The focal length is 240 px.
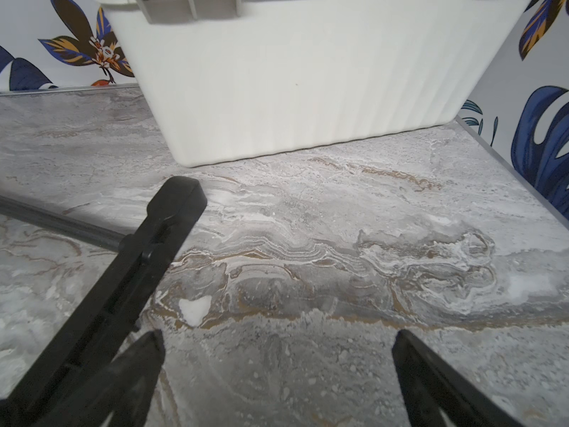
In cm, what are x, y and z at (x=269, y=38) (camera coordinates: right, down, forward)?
(-1.0, -10.9, 15.7)

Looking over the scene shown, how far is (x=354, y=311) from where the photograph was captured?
0.16 metres

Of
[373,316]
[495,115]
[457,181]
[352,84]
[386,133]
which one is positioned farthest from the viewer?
[495,115]

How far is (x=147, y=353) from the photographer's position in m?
0.08

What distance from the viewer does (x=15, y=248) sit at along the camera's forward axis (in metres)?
0.18

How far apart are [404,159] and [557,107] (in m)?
0.16

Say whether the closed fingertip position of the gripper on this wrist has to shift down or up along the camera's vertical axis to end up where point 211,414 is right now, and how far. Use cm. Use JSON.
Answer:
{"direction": "down", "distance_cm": 4.9}

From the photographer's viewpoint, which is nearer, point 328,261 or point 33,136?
point 328,261

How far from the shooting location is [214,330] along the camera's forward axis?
0.489ft

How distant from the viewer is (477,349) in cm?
14.5

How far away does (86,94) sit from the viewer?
12.72 inches

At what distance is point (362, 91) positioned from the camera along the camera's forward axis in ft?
0.69

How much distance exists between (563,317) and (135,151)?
1.218 feet

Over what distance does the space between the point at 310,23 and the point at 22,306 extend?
0.26 metres

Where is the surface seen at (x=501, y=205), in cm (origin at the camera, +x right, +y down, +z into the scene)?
(19.1, -0.6, 21.3)

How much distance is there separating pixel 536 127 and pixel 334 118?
23.0 centimetres

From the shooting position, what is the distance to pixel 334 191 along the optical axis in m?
0.22

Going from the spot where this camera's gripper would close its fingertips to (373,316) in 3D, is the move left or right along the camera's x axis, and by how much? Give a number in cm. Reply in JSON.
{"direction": "right", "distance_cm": 5.9}

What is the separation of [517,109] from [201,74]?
351mm

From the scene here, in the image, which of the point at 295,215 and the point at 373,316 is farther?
the point at 295,215

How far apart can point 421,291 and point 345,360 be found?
7.0 centimetres

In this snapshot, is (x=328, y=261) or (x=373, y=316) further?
(x=328, y=261)

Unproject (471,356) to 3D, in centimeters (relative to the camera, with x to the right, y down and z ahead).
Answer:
(10.9, 7.8, 14.3)

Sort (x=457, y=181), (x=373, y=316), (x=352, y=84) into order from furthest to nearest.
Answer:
(x=457, y=181)
(x=352, y=84)
(x=373, y=316)

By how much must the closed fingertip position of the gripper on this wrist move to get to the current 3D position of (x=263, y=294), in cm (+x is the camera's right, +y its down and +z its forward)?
(-1.3, 0.2, 6.7)

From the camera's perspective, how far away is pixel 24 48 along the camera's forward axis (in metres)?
0.33

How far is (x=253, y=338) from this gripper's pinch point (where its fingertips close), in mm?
58
